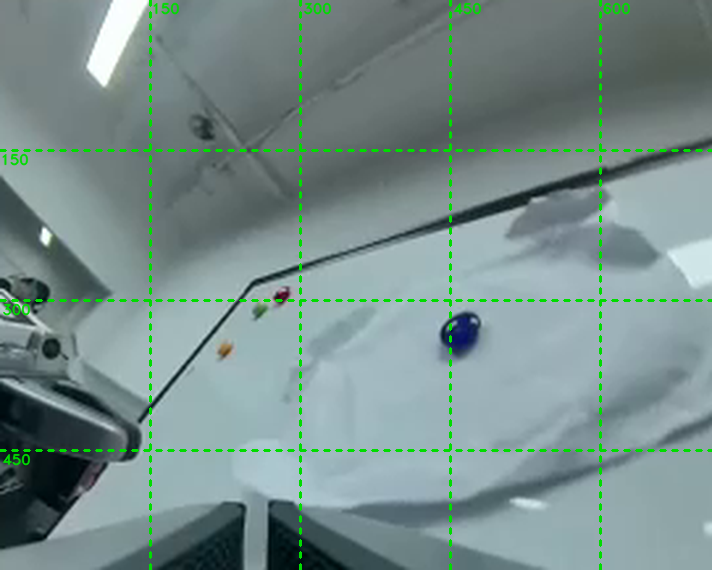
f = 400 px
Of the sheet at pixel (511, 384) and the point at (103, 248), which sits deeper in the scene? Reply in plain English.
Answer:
For the sheet at pixel (511, 384) versus the point at (103, 248), the deeper object is the point at (103, 248).
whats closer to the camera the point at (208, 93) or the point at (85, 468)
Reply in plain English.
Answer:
Out of the point at (208, 93) and the point at (85, 468), closest to the camera is the point at (85, 468).
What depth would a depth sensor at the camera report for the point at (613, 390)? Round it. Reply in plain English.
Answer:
The photo places the point at (613, 390) at a depth of 18 cm.
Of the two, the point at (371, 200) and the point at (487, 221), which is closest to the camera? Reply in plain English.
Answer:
For the point at (371, 200) versus the point at (487, 221), closer to the camera is the point at (487, 221).
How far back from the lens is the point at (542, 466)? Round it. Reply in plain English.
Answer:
The point at (542, 466) lies at roughly 17 cm from the camera.
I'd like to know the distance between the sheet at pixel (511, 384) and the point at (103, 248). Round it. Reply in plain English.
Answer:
The Euclidean distance from the sheet at pixel (511, 384) to the point at (103, 248) measures 356 cm.
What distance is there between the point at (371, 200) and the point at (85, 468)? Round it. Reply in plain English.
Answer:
The vector from the point at (371, 200) to the point at (85, 468) has a length of 156 cm.
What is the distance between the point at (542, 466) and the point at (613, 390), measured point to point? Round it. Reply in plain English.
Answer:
The distance of the point at (542, 466) from the point at (613, 390) is about 5 cm.
